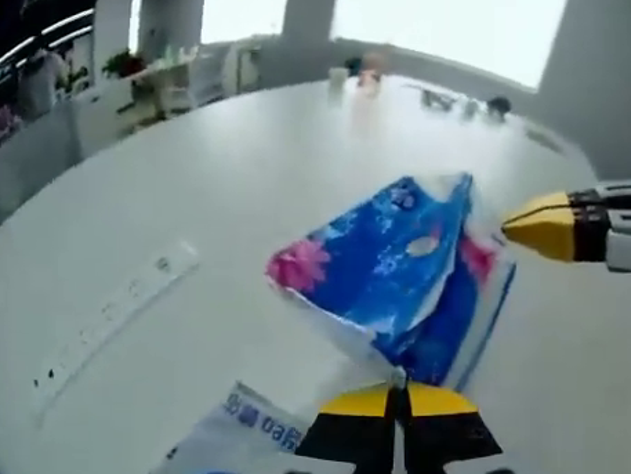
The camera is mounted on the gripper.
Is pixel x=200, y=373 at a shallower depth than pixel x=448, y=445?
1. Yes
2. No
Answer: 2. No
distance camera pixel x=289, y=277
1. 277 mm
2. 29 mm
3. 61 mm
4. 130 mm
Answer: 4. 130 mm
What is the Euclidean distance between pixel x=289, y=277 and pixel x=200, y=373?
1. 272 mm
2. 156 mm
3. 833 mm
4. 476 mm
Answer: 2. 156 mm
